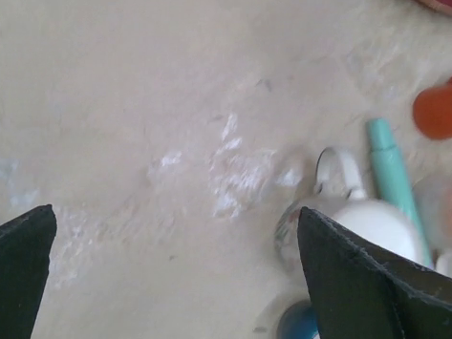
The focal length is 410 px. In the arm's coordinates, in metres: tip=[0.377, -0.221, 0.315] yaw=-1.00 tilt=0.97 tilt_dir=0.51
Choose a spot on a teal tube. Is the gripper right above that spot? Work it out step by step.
Teal tube: pixel (393, 183)
Where the gripper would land: (160, 202)
Gap right in the picture ≈ 0.253 m
Gap up in the picture ≈ 0.022 m
Picture right, in the arm's axes = (cos(yaw), sin(yaw)) = (cos(-1.00), sin(-1.00)) = (0.540, -0.841)
Picture up, in the arm's axes = (-sin(yaw), cos(yaw)) = (0.841, 0.540)
Move = gap right × picture right + gap up × picture up = 0.253 × (0.540, -0.841) + 0.022 × (0.841, 0.540) = (0.155, -0.201) m
Goal = tip + move = (0.377, -0.221) + (0.155, -0.201) = (0.532, -0.422) m
Distance to move = √(0.155² + (-0.201)²) = 0.254 m
Lined up (within 0.02 m)? 0.254 ≥ 0.02, so no
